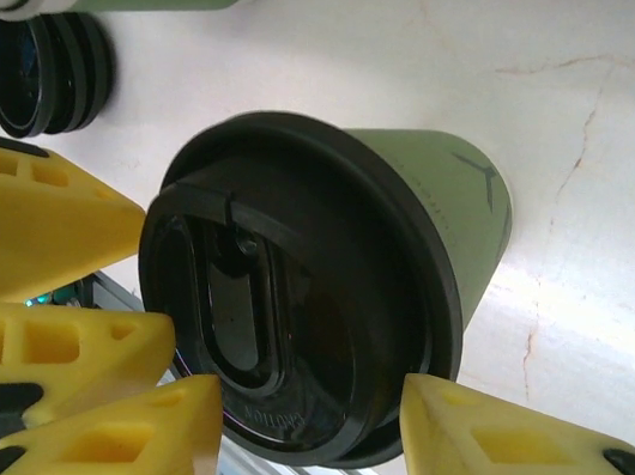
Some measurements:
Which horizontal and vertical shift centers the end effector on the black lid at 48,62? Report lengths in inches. 6.0 inches to the left / 1.5 inches up
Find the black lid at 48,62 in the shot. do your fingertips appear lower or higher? lower
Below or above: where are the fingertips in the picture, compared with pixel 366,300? below
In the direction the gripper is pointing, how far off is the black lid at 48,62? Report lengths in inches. 8.4 inches
